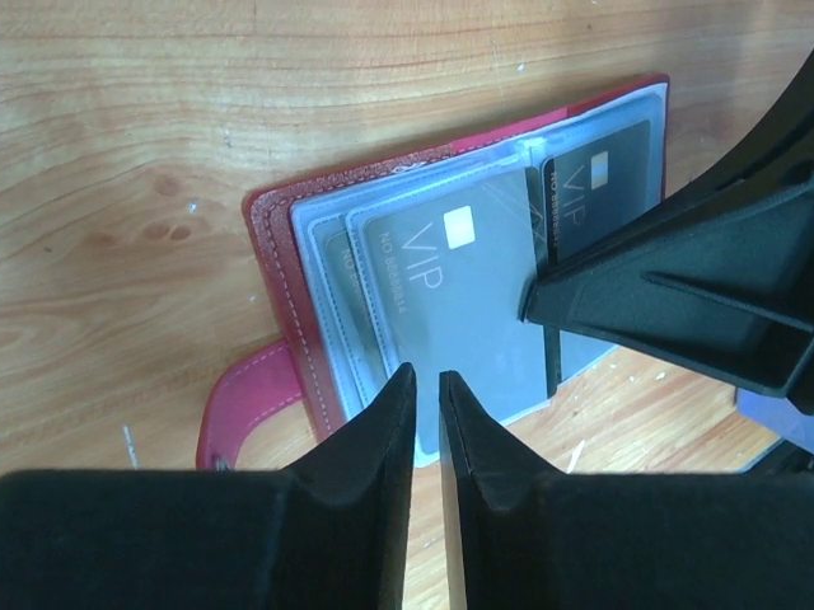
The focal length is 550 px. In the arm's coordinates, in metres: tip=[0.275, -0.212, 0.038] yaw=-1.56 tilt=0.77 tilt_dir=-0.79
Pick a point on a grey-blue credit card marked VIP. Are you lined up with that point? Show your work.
Grey-blue credit card marked VIP: at (444, 250)
Spot straight below the gripper: (391, 353)
Error right in the picture ≈ 0.018 m
Error up in the picture ≈ 0.029 m
Picture right, in the arm's axes = (cos(yaw), sin(yaw)) = (cos(-1.56), sin(-1.56)) = (0.011, -1.000)
Picture up, in the arm's axes = (-sin(yaw), cos(yaw)) = (1.000, 0.011)
Move = error right * picture right + error up * picture up = 0.018 * (0.011, -1.000) + 0.029 * (1.000, 0.011) = (0.029, -0.018) m
New position = tip + move = (0.275, -0.212) + (0.029, -0.018) = (0.304, -0.230) m
Length of the move = sqrt(0.029^2 + (-0.018)^2) = 0.034 m
Lined up (within 0.02 m)? 0.034 >= 0.02, so no
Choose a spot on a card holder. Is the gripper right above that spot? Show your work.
Card holder: at (346, 343)
Spot straight below the gripper: (391, 353)
Error right in the picture ≈ -0.014 m
Error up in the picture ≈ 0.006 m
Picture right, in the arm's axes = (cos(yaw), sin(yaw)) = (cos(-1.56), sin(-1.56)) = (0.011, -1.000)
Picture up, in the arm's axes = (-sin(yaw), cos(yaw)) = (1.000, 0.011)
Move = error right * picture right + error up * picture up = -0.014 * (0.011, -1.000) + 0.006 * (1.000, 0.011) = (0.006, 0.014) m
New position = tip + move = (0.275, -0.212) + (0.006, 0.014) = (0.281, -0.198) m
Length of the move = sqrt(0.006^2 + 0.014^2) = 0.015 m
Lined up (within 0.02 m)? 0.015 < 0.02, so yes
